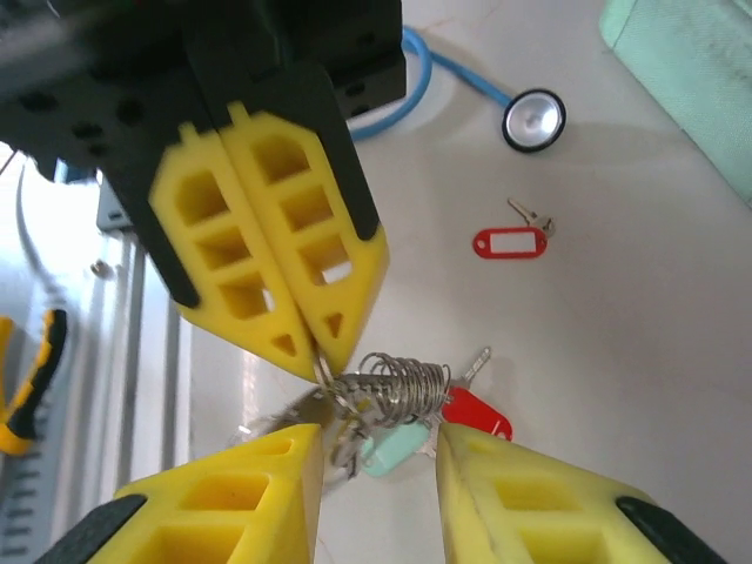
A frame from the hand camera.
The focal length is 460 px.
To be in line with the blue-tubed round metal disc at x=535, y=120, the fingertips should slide 11 cm right.
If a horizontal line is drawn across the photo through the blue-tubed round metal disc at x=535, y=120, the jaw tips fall below it.
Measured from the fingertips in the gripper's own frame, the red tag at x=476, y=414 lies 6 cm right, 12 cm down and 14 cm forward.
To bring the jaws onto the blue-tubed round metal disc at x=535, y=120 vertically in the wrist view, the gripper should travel 3 cm up.
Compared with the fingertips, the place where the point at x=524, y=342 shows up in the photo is higher.
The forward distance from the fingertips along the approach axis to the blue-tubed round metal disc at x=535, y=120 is 29 cm.
